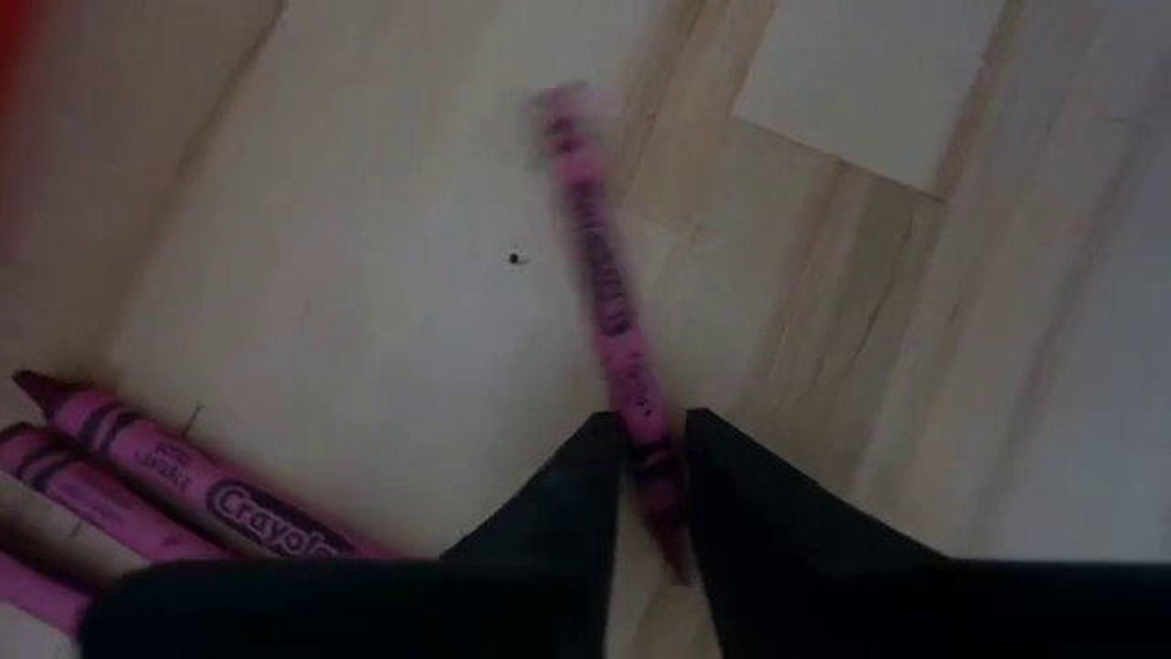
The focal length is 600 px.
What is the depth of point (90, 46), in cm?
11.2
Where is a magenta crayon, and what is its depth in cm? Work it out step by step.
Position in the image: (595, 275)
Edge pixels: (556, 87), (685, 581)
Apparent size = √((685 - 556)² + (581 - 87)²) = 511 px
Physical size ≈ 9.2 cm
Depth = focal length · physical size / apparent size = 600 · 9.2 / 511 = 10.8 cm
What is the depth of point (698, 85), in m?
0.11
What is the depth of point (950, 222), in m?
0.11
